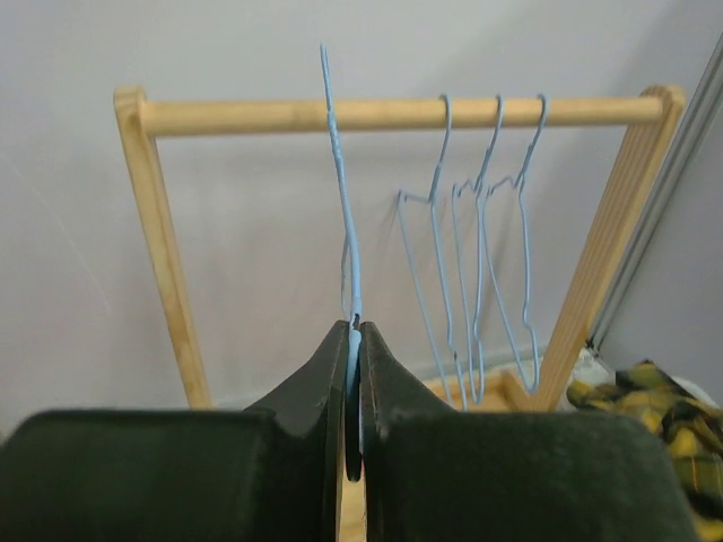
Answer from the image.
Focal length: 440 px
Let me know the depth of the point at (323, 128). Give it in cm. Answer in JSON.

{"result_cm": 36}

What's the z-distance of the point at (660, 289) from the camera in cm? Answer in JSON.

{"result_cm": 86}

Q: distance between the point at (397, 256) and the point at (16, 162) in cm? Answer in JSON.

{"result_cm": 53}

